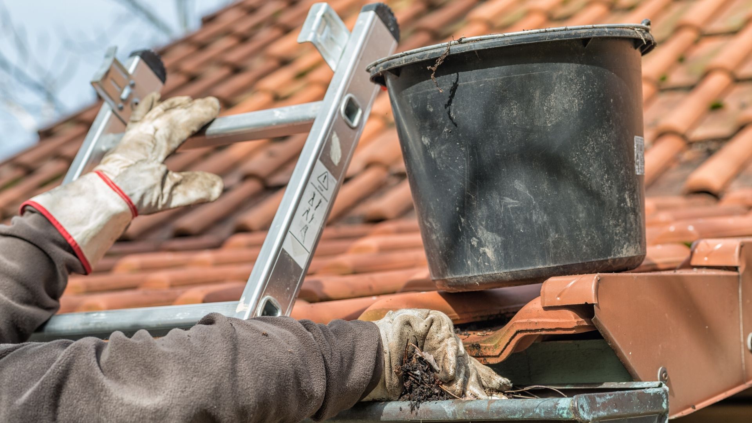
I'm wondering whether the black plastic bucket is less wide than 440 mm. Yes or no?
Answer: Yes
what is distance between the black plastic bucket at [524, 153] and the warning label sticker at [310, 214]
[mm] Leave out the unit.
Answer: 263
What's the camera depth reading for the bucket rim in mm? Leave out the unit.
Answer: 1108
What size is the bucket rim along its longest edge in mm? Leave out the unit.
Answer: 294
